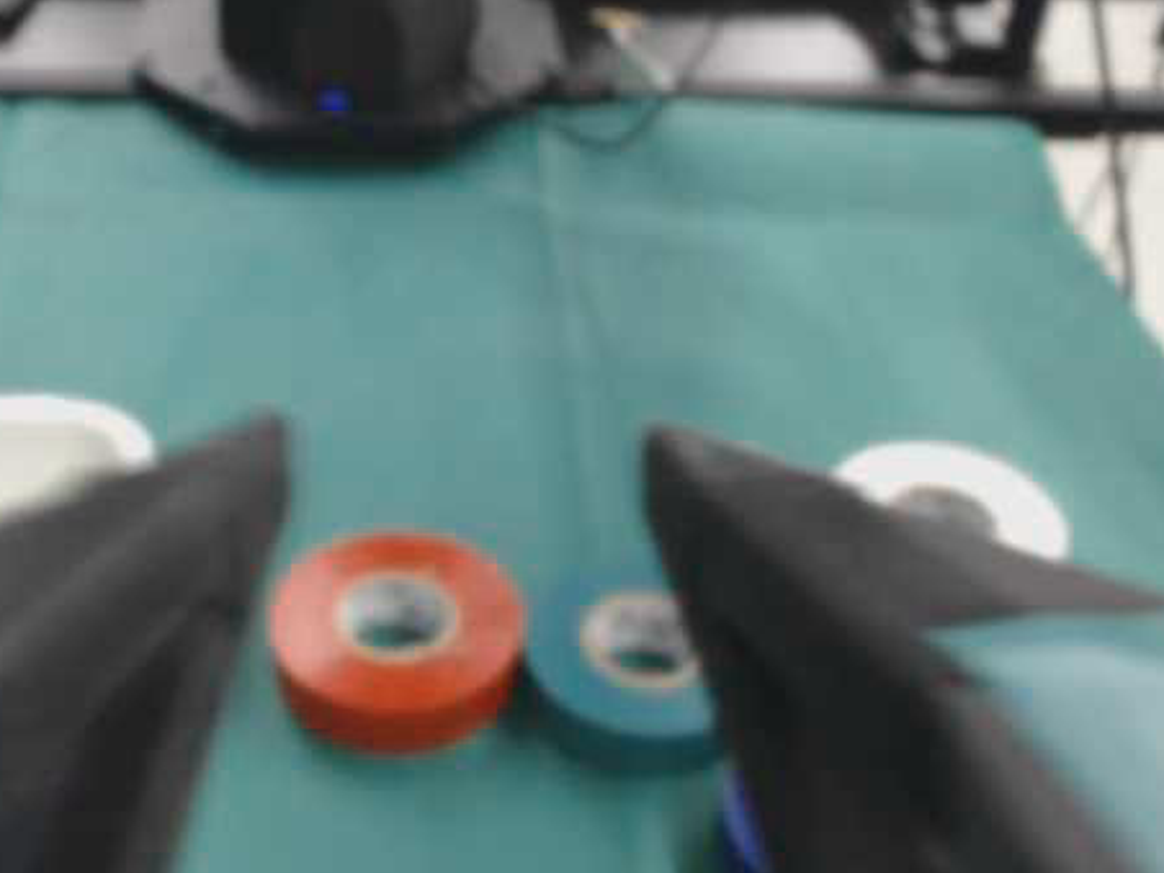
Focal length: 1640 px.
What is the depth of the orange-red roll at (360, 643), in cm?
46.6
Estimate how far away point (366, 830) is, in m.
0.43
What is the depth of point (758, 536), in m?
0.13
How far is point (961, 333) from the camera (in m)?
0.65
